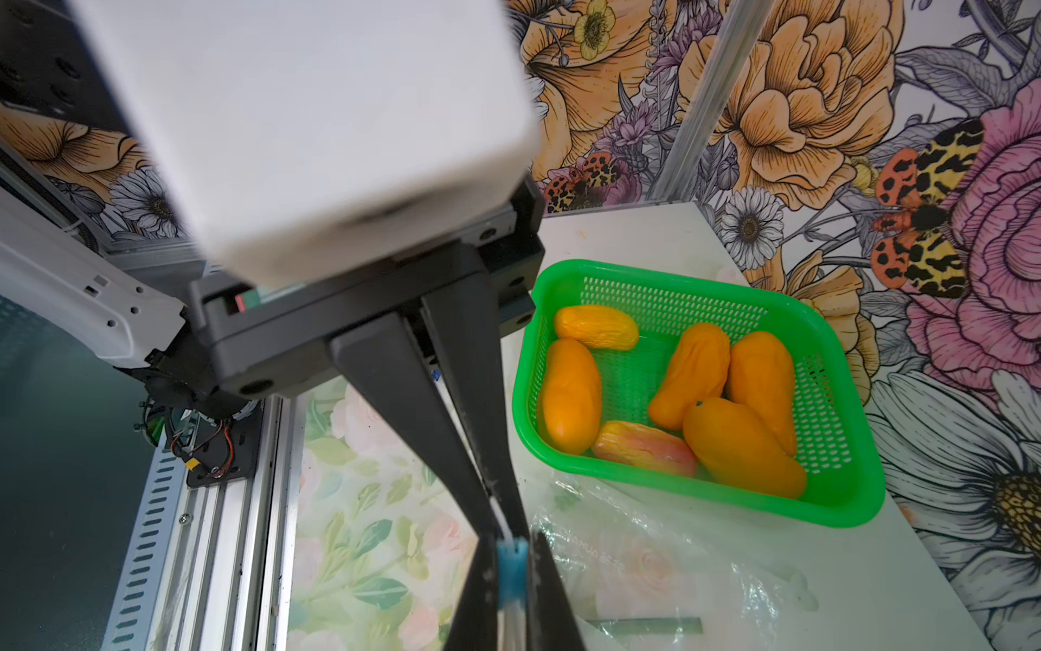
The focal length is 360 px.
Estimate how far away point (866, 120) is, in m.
0.412
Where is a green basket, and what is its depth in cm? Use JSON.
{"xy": [667, 301], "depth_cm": 49.6}
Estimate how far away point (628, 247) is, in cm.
63.4
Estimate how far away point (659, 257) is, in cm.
62.5
